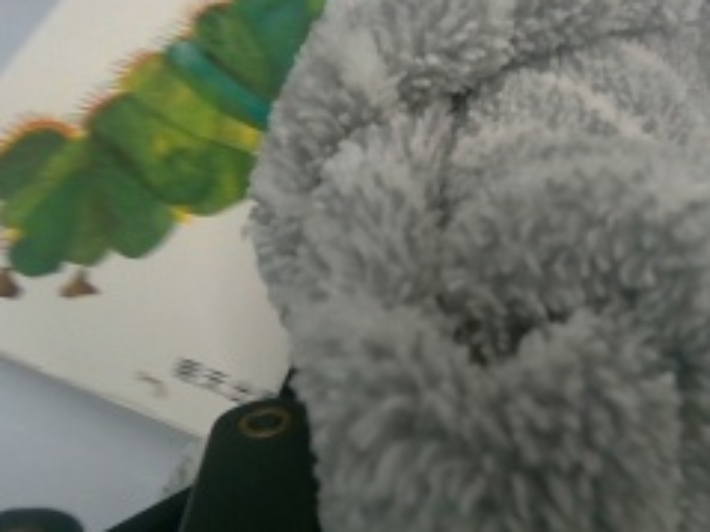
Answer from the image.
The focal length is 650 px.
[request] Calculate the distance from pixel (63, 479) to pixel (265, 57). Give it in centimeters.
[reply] 9.5 cm.
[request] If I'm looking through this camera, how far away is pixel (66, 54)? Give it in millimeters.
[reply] 152 mm.
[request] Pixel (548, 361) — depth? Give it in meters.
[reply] 0.058 m.
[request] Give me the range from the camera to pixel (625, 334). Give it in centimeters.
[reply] 5.8 cm.
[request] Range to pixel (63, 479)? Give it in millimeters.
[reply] 127 mm.
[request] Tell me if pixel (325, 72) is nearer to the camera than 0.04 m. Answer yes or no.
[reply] No.
